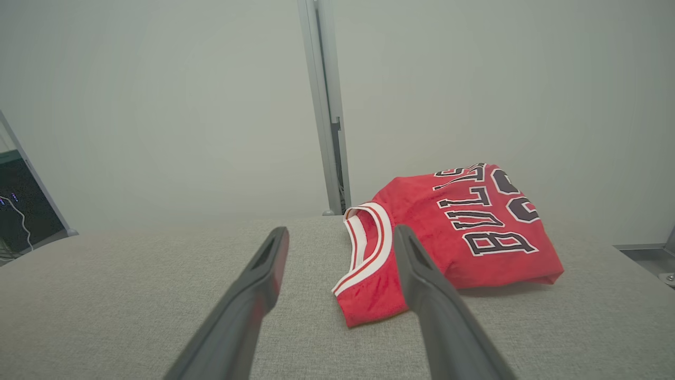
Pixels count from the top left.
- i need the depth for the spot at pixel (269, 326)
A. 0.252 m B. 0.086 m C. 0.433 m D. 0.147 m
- A. 0.252 m
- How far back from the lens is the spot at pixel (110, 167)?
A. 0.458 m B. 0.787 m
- B. 0.787 m
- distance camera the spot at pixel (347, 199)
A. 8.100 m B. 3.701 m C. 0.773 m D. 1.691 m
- C. 0.773 m
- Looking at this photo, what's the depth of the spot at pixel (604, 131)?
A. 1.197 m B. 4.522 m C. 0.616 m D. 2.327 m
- C. 0.616 m
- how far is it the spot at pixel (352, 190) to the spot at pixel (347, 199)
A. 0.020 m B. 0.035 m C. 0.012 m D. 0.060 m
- B. 0.035 m
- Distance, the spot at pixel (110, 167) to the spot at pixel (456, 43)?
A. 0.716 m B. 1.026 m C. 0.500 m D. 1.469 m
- B. 1.026 m
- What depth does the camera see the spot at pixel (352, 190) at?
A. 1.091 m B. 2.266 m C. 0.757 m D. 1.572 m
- C. 0.757 m
